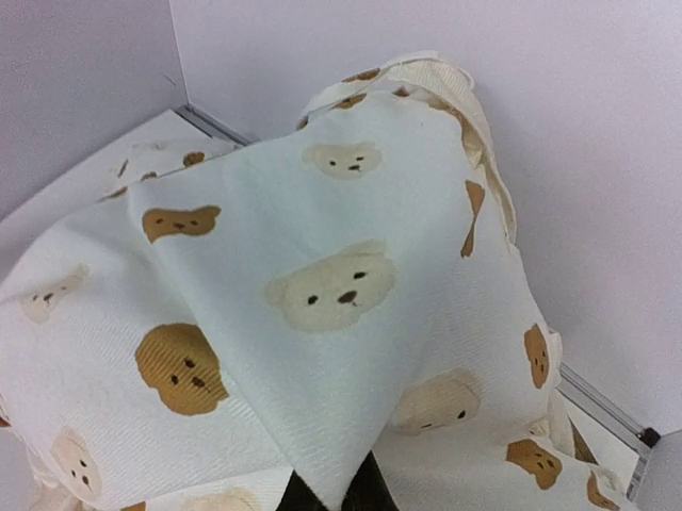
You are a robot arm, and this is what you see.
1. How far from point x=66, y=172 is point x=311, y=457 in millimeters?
800 millimetres
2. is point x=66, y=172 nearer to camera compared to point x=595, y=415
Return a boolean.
False
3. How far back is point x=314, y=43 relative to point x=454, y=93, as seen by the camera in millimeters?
215 millimetres
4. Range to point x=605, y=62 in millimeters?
218 millimetres
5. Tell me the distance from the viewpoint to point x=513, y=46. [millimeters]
270 millimetres
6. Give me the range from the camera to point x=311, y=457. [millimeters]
73 millimetres
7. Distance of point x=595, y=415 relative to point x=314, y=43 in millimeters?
642 millimetres
